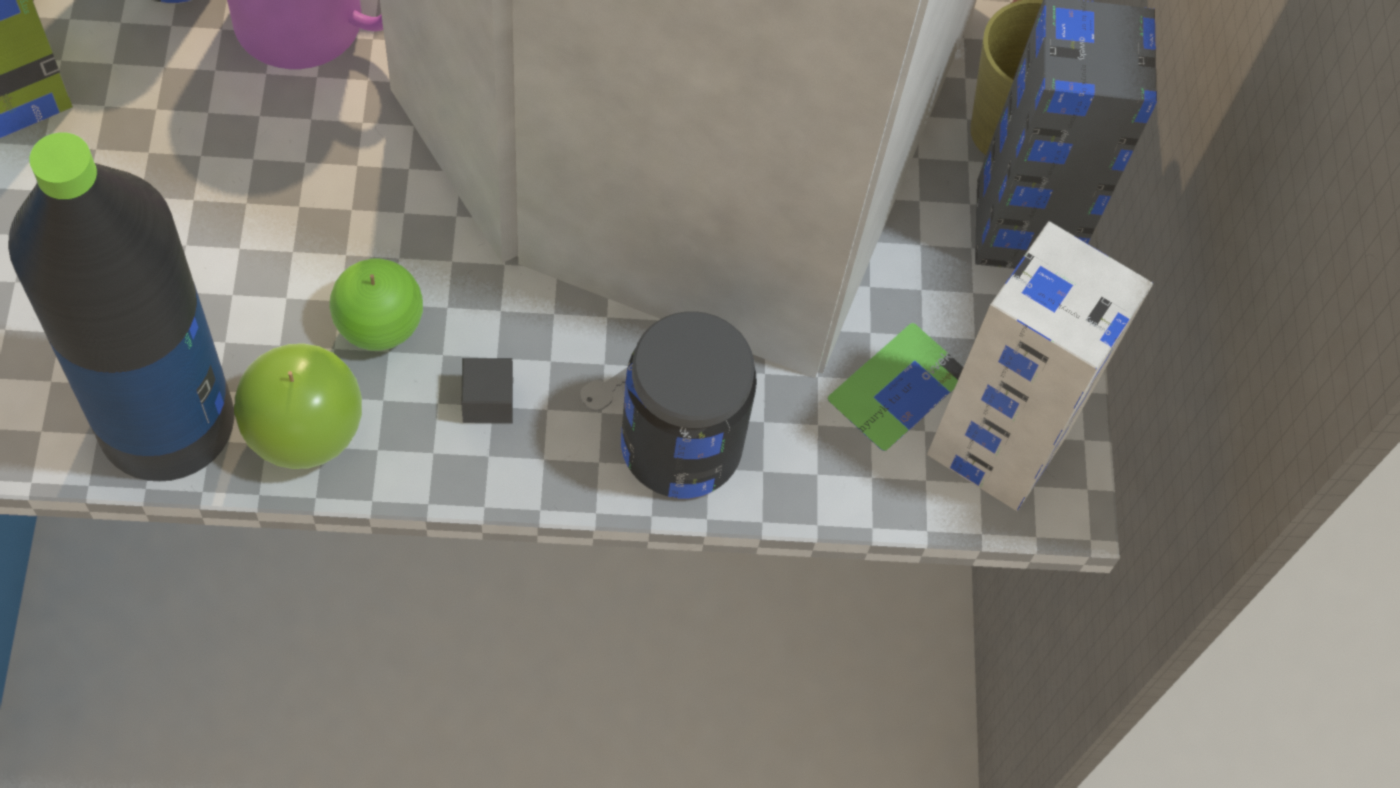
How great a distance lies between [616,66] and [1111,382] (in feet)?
2.24

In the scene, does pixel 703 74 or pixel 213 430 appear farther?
pixel 213 430

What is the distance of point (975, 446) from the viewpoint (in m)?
1.26

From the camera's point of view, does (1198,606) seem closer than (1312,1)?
No

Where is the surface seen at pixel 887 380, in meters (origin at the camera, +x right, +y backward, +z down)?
(0.126, -1.328, -0.009)

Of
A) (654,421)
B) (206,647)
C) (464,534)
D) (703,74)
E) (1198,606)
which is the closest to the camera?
(703,74)

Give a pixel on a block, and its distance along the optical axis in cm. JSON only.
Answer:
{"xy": [487, 390], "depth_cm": 126.8}

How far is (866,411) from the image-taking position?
1.32 m

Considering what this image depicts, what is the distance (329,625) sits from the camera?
2.11 metres

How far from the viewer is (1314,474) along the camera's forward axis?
1.16 m

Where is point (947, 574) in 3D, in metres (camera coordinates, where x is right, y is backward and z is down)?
(0.273, -2.183, 0.199)

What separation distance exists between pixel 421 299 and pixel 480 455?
0.359 ft

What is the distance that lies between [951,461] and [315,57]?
0.53m

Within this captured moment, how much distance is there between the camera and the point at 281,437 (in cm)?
121.5

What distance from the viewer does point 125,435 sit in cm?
119.8

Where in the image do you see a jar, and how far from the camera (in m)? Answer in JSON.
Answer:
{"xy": [687, 404], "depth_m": 1.177}

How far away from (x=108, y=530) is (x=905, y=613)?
86.8 cm

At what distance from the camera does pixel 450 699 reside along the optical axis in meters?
2.08

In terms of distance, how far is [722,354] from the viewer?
1.19 m
